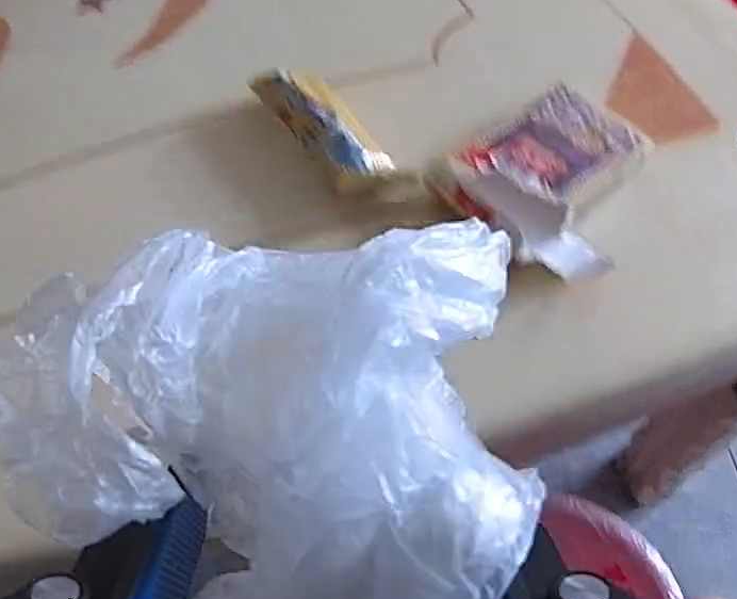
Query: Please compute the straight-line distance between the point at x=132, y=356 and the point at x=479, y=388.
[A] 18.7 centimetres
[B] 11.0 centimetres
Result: [A]
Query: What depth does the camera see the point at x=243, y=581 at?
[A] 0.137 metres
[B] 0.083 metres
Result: [B]
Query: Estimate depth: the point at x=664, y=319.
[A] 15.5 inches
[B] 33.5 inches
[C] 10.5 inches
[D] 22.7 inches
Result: [C]
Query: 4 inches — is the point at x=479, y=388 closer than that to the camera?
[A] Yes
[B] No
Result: [B]
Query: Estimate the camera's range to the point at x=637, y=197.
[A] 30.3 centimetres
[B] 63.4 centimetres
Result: [A]
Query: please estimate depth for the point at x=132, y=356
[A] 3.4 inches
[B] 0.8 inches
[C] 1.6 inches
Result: [A]
